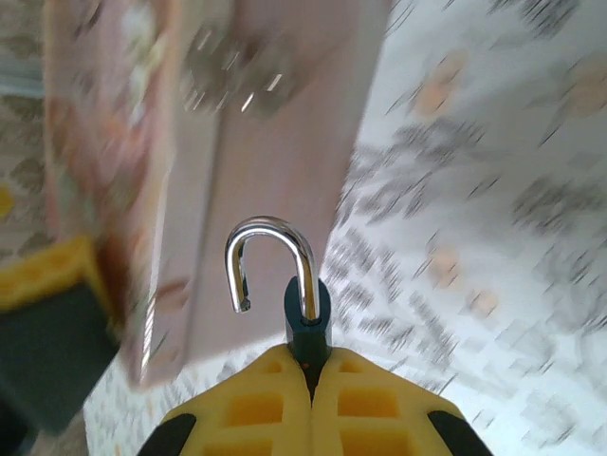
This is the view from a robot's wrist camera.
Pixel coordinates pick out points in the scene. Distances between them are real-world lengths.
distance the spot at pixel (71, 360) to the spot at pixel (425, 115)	153 mm.
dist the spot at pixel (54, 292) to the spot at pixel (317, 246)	104 mm.
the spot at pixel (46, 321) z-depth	113 mm.
